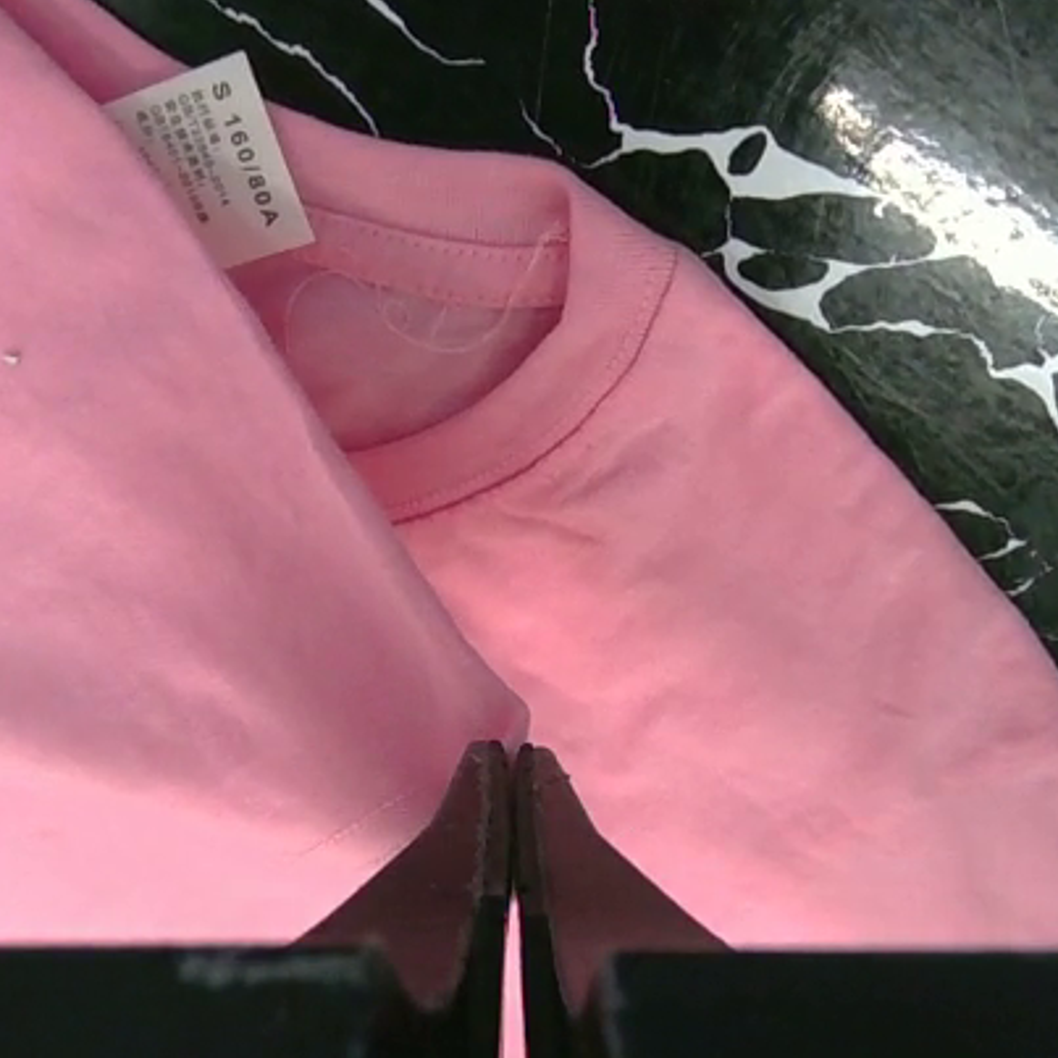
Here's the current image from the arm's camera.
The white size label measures 2.1 centimeters across.
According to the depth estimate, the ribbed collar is 18.4 centimeters from the camera.
